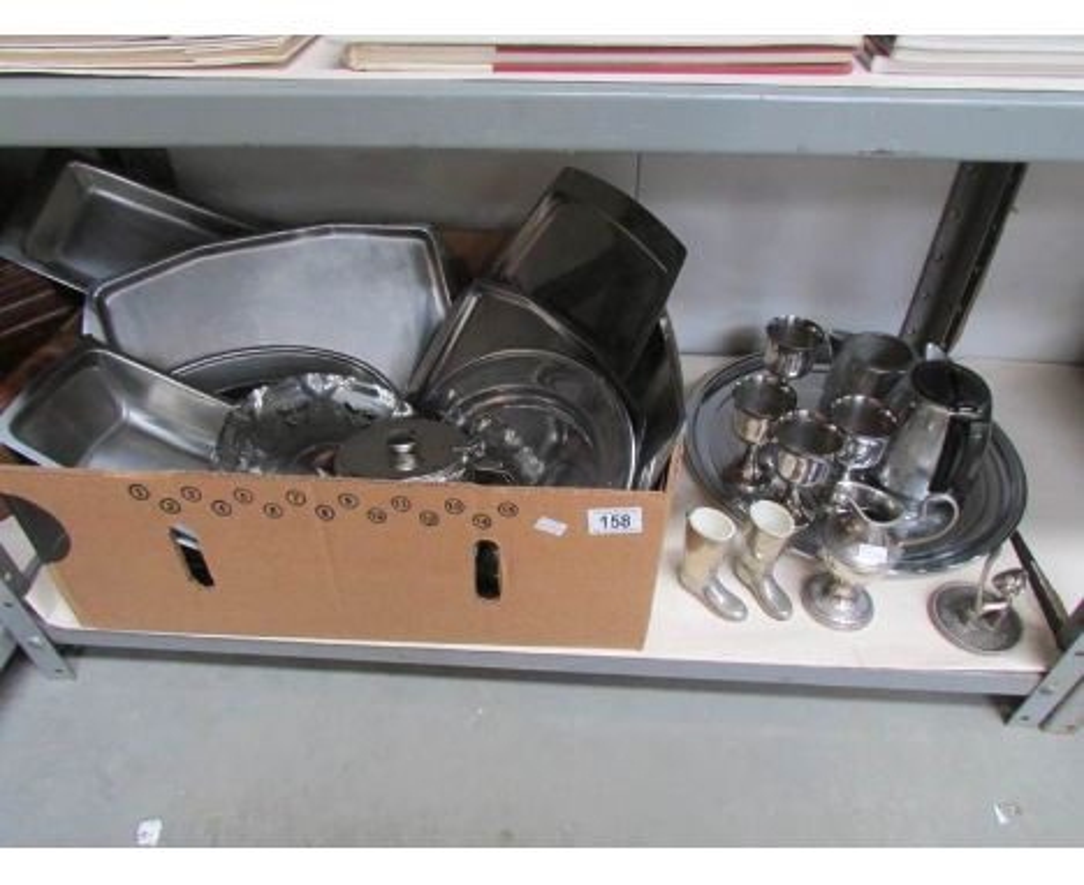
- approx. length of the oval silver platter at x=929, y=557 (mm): 348
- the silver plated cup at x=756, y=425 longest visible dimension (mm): 120
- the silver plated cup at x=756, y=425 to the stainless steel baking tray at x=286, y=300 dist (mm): 508
